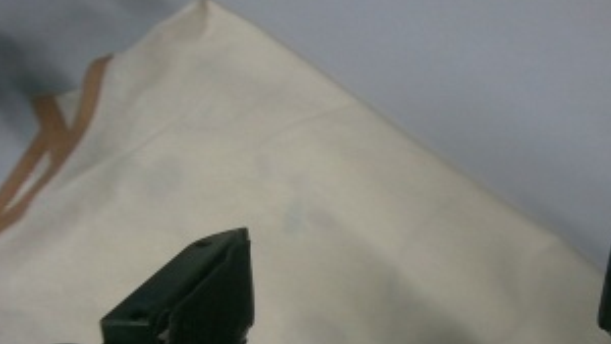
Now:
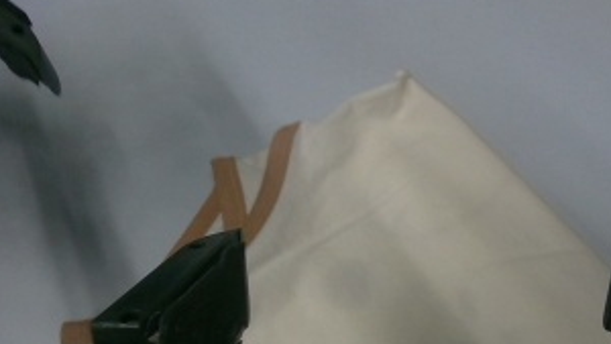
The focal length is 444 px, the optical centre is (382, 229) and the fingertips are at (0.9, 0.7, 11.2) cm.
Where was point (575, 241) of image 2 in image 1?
[350, 99]
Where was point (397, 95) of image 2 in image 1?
[200, 17]
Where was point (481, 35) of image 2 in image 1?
out of view
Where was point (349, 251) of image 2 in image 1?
[163, 150]
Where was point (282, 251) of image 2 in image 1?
[100, 160]
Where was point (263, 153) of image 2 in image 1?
[78, 84]
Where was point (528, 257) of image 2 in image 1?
[312, 119]
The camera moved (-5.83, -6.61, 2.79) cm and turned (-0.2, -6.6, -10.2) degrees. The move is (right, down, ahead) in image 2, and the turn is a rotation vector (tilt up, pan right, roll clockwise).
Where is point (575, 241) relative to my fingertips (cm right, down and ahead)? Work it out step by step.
Same point in image 1: (350, 99)
Lens distortion: small
With the camera's turn undone = (350, 99) rotated by (0.2, 6.6, 10.2) degrees = (425, 98)
Shift in x = 425 − 575 = -150 px
Pixels from centre = 425 − 382 = 43 px
Depth = (focal length × move right − pixels from centre × move ahead) ÷ shift = (444 × (-5.83) − 43 × 2.79) ÷ (-150) = (-2588.52 − 119.97) ÷ (-150) = -2708.49 ÷ (-150) = 18.1 cm
Right of the camera = (x − centre x) × depth ÷ focal length = (575 − 382) × 18.1 ÷ 444 = 7.9 cm
Down from the camera = (y − centre y) × depth ÷ focal length = (241 − 229) × 18.1 ÷ 444 = 0.5 cm
From the fingertips = (right, down, depth) − fingertips = (7.9, 0.5, 18.1) − (0.9, 0.7, 11.2) = (7.0, -0.2, 6.9) cm
If I closed now, would that point be between the fingertips? no
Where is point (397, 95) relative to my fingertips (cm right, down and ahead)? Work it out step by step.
Same point in image 1: (200, 17)
Lens distortion: small
With the camera's turn undone = (200, 17) rotated by (0.2, 6.6, 10.2) degrees = (295, -1)
Shift in x = 295 − 397 = -102 px
Pixels from centre = 295 − 382 = -87 px
Depth = (focal length × move right − pixels from centre × move ahead) ÷ shift = (444 × (-5.83) − (-87) × 2.79) ÷ (-102) = (-2588.52 − (-242.73)) ÷ (-102) = -2345.79 ÷ (-102) = 23.0 cm
Right of the camera = (x − centre x) × depth ÷ focal length = (397 − 382) × 23.0 ÷ 444 = 0.8 cm
Down from the camera = (y − centre y) × depth ÷ focal length = (95 − 229) × 23.0 ÷ 444 = -6.9 cm
From the fingertips = (right, down, depth) − fingertips = (0.8, -6.9, 23.0) − (0.9, 0.7, 11.2) = (-0.1, -7.6, 11.8) cm
If I closed now, would that point be between the fingertips? no
